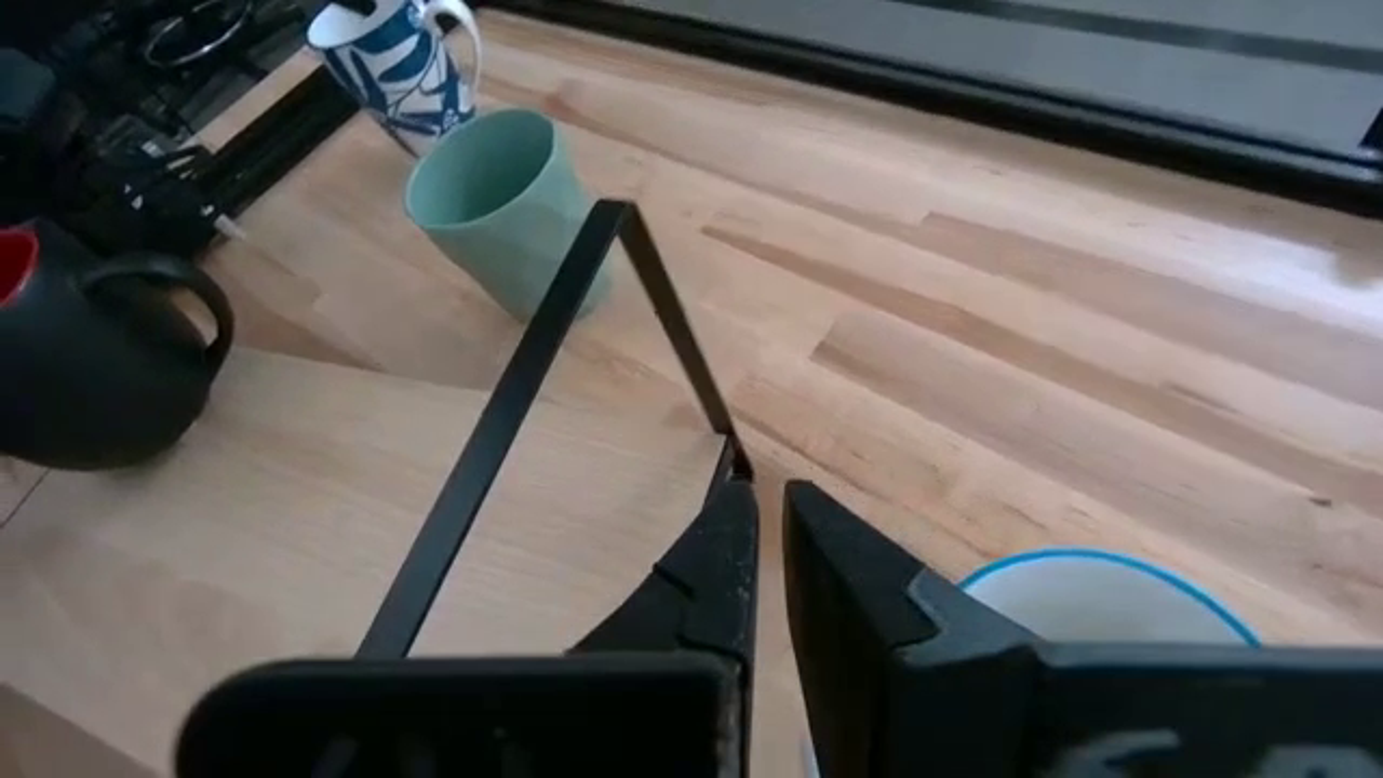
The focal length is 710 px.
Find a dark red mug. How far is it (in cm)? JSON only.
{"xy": [109, 357], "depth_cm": 33.7}
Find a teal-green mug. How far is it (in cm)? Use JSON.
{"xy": [521, 219], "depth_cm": 34.6}
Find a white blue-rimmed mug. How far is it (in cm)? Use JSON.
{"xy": [381, 50], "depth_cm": 47.3}
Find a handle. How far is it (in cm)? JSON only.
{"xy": [137, 266], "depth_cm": 34.5}
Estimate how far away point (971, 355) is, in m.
0.337
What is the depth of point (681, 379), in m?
0.376
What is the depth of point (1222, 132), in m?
0.351
